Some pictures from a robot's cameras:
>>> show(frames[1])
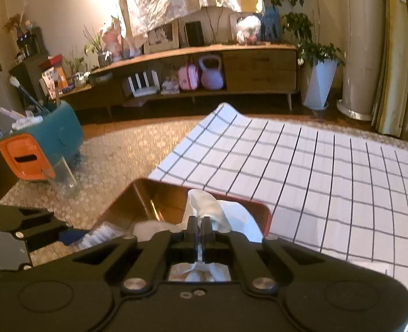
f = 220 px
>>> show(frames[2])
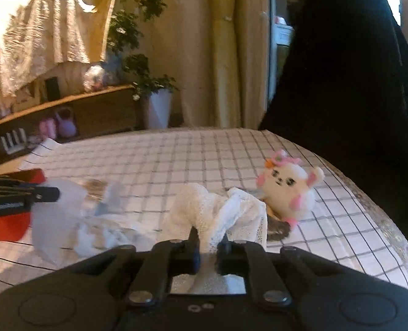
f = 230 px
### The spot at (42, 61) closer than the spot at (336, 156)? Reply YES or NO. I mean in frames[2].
NO.

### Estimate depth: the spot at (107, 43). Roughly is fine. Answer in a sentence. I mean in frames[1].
It's 5 ft away.

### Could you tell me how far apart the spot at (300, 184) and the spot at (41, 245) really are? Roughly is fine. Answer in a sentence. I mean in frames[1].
I'd say 1 ft.

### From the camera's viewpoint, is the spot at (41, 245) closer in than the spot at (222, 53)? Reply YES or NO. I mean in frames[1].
YES.

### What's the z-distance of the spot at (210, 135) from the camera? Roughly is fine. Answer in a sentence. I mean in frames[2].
Its depth is about 2 ft.

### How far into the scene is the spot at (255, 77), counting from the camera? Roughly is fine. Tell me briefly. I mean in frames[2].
5 ft, roughly.

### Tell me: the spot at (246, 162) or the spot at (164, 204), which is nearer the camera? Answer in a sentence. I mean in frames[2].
The nearer one is the spot at (164, 204).

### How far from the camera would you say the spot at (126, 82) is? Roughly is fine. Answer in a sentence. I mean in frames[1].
The spot at (126, 82) sits about 5 ft away.

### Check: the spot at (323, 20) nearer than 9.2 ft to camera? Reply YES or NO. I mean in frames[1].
YES.

